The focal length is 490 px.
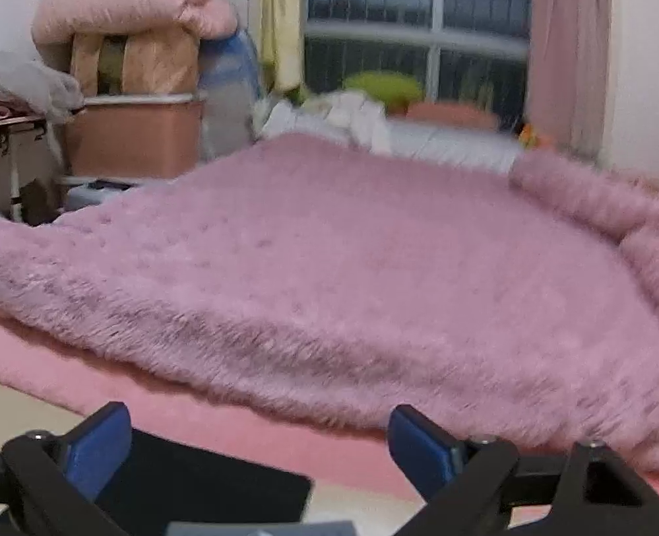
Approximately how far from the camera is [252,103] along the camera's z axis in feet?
7.336

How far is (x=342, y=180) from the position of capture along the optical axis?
1.563 meters

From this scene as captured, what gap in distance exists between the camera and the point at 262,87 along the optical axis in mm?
2301

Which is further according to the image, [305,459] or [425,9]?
[425,9]

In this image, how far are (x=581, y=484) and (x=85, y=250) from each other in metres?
0.720

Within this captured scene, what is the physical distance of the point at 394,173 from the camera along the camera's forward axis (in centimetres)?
174.0

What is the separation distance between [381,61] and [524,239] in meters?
2.033

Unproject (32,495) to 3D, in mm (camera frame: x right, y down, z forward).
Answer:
(-46, 36, 61)

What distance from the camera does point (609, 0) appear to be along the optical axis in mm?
1801

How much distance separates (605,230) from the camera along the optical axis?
1.325m

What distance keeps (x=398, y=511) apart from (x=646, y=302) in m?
0.760

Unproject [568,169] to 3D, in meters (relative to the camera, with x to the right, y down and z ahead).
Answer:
(0.847, -0.347, 1.573)

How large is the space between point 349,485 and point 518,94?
280.4 cm

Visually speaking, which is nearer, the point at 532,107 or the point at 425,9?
the point at 532,107

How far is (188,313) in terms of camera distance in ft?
1.819

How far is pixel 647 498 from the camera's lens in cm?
6.8

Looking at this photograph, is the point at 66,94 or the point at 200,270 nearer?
the point at 200,270
